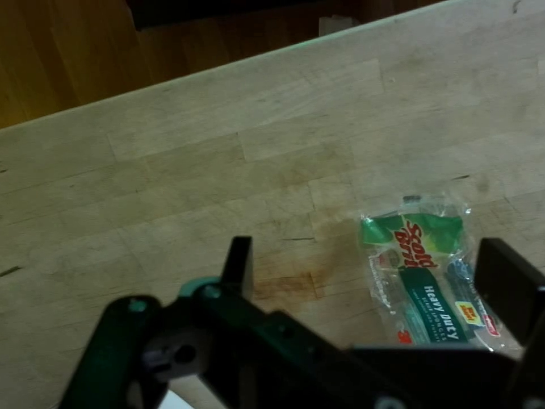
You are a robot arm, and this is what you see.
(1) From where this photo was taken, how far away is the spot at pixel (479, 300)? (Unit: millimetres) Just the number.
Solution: 277
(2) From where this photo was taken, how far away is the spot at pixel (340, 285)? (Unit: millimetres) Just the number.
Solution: 318
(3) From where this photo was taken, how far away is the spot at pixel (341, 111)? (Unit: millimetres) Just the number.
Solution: 280
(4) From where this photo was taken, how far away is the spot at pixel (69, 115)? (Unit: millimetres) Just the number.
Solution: 298
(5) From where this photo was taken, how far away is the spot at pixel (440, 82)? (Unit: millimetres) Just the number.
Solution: 269
